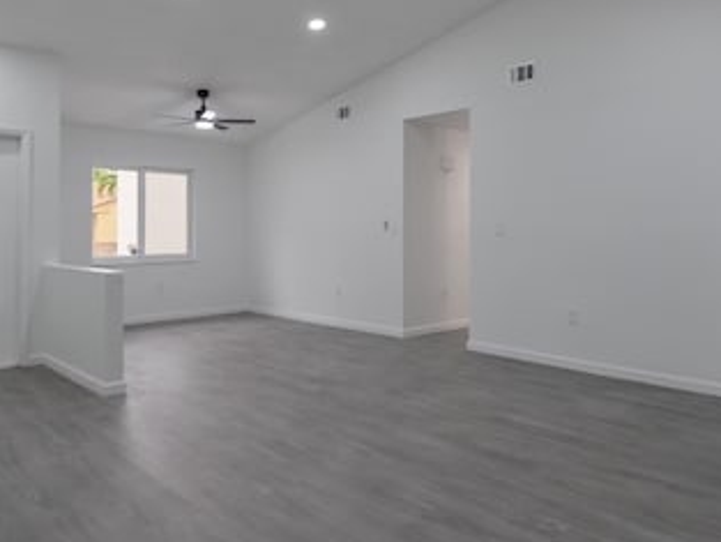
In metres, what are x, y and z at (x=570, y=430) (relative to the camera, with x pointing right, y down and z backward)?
(1.34, 1.00, -3.87)

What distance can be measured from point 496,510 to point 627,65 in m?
3.86

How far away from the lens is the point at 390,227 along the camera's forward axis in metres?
7.18

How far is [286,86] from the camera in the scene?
7402 mm

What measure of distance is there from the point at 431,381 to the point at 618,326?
65.1 inches

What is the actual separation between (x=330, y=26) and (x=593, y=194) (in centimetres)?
303

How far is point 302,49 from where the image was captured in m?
6.44

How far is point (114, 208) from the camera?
8.83 m

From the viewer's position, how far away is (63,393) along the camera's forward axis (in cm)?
499

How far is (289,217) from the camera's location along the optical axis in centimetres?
875

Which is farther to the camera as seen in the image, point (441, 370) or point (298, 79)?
point (298, 79)

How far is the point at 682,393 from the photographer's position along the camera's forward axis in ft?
15.2

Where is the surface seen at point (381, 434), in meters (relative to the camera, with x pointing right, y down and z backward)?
(0.15, 1.00, -3.88)

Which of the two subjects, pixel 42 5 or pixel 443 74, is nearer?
pixel 42 5

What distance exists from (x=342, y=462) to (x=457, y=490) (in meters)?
0.70

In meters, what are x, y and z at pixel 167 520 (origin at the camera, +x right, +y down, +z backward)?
(-0.83, 1.08, -2.84)

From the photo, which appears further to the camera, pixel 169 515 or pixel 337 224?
pixel 337 224

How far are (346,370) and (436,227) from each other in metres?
2.54

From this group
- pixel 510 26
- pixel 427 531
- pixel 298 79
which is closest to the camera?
pixel 427 531

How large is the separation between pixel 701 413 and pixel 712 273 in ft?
3.60

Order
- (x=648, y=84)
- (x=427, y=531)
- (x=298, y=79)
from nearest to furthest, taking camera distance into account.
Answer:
(x=427, y=531) → (x=648, y=84) → (x=298, y=79)

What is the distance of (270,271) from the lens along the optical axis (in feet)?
30.1

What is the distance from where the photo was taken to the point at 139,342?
7175mm
